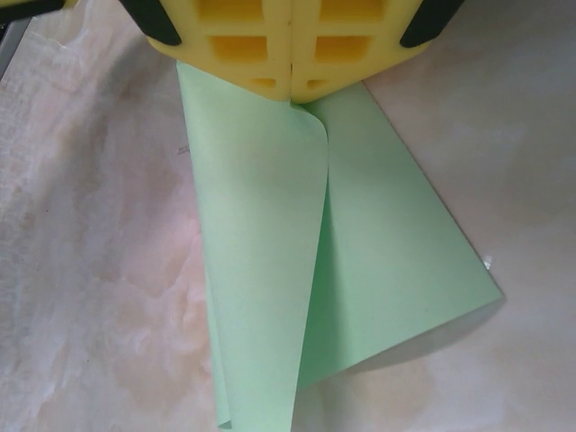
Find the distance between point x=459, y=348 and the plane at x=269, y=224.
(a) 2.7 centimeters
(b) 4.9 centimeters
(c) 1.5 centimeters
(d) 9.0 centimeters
(b)
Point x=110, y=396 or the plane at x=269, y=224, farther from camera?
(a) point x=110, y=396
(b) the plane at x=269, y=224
(a)
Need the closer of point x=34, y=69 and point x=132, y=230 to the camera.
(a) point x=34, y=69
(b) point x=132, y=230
(b)
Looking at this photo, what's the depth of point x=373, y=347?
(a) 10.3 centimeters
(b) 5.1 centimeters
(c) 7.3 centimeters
(c)
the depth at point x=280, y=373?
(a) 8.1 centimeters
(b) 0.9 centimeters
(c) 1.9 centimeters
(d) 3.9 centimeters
(a)
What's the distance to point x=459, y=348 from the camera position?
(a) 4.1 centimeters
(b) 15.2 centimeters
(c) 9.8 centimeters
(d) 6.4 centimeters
(d)
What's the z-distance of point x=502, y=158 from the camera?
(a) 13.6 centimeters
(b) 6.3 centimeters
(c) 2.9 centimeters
(b)
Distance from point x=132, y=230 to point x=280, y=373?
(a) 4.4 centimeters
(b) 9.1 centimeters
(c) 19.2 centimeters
(b)
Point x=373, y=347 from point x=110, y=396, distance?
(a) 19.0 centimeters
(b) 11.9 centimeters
(b)
